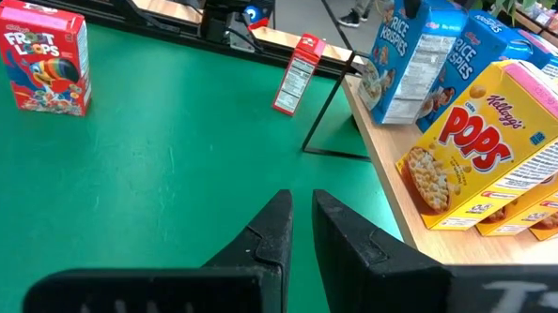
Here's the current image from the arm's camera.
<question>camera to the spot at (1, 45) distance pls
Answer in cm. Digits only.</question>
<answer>32.2</answer>
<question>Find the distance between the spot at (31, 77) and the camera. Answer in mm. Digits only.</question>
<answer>352</answer>
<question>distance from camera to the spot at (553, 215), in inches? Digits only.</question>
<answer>11.0</answer>
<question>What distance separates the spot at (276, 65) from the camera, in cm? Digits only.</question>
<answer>66.2</answer>
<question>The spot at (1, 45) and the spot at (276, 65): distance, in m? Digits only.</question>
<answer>0.454</answer>
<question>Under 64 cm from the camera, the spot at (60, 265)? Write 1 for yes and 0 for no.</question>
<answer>1</answer>
